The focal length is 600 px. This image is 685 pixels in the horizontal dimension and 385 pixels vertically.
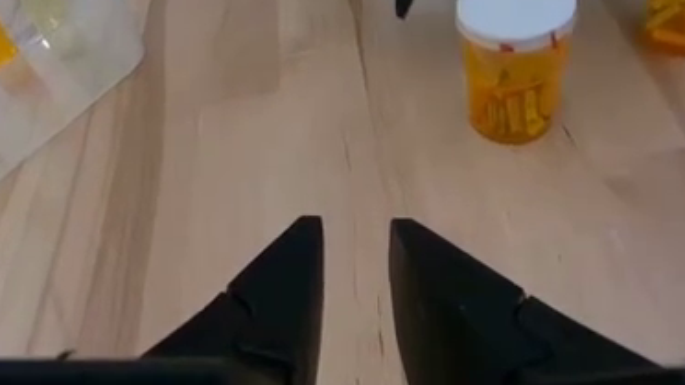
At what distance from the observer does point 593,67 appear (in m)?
0.301

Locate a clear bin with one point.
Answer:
[89,32]

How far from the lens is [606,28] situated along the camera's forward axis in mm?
315

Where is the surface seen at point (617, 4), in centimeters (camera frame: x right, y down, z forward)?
(14.9, -10.2, 32.4)

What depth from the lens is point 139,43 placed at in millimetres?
367

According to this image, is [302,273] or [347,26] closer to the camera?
[302,273]

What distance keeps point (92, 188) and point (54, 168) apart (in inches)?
1.32

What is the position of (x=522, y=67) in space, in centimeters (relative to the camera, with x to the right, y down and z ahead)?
(7.2, -5.1, 24.0)

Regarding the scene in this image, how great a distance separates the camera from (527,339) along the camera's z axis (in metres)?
0.066

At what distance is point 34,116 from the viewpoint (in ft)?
1.074

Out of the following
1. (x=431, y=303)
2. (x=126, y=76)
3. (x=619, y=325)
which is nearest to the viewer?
(x=431, y=303)

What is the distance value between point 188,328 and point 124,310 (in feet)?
0.716

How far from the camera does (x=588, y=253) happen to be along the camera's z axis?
0.800ft

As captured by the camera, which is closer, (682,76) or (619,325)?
(619,325)

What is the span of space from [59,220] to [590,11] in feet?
0.999

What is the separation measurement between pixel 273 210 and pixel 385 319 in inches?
3.01

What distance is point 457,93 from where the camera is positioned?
30.6 cm

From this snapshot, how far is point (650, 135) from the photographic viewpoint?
0.891 ft
